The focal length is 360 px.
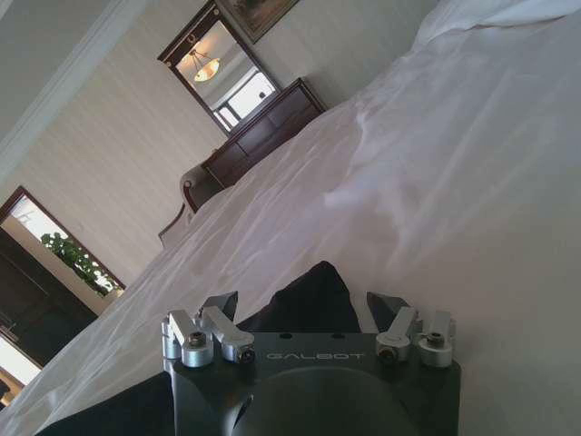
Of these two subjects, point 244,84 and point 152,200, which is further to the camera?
point 152,200

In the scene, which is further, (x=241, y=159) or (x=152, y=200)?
(x=152, y=200)

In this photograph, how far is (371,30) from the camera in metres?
3.03

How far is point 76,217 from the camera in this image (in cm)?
410.1

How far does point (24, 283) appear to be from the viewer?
4.23 m

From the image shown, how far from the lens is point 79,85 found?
11.538 ft

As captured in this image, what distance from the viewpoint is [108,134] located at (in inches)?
145.24

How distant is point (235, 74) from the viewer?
129.40 inches

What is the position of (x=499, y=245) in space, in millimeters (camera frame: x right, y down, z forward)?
(96, 11, 160)

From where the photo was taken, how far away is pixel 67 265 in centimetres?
479.6

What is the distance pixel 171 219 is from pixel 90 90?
152.3cm

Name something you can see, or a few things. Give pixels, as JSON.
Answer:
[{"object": "black shirt", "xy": [304, 294]}]

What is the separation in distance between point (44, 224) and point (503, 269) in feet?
17.00

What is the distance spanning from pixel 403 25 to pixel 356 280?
3371 mm

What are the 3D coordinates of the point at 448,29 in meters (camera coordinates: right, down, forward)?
(0.314, -0.371, 0.681)

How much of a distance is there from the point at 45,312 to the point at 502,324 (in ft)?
17.04

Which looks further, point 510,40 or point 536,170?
point 510,40

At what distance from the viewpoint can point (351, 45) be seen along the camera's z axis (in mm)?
3098
